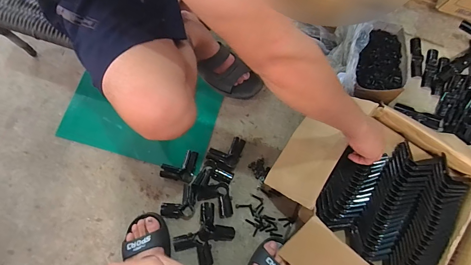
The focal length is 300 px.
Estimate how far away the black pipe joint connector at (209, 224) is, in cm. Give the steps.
Edges: (206, 202), (206, 241)
True size ≈ 9.5 cm
Apparent size = 241 - 202 = 39 px
Distance = focal length × true size / apparent size = 300 × 9.5 / 39 = 73.1 cm
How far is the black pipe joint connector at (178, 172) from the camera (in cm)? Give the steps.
Edges: (161, 165), (193, 173)
True size ≈ 8.8 cm
Apparent size = √((193 - 161)² + (173 - 165)²) = 33 px
Distance = focal length × true size / apparent size = 300 × 8.8 / 33 = 80.0 cm
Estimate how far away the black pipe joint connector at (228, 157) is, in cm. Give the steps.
Edges: (238, 136), (221, 167)
True size ≈ 9.2 cm
Apparent size = √((238 - 221)² + (167 - 136)²) = 35 px
Distance = focal length × true size / apparent size = 300 × 9.2 / 35 = 78.9 cm
